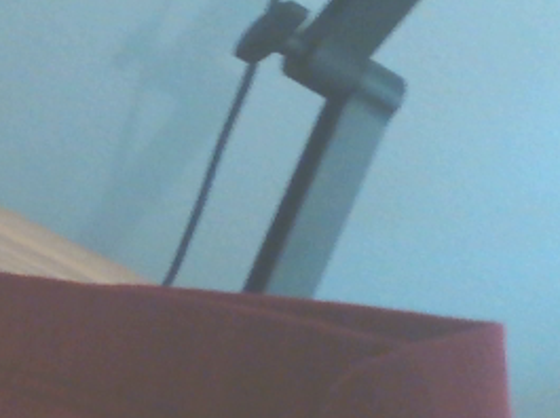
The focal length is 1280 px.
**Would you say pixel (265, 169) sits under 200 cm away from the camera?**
Yes.

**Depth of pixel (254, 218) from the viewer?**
91.4 cm.

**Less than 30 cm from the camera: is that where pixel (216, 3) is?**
No.

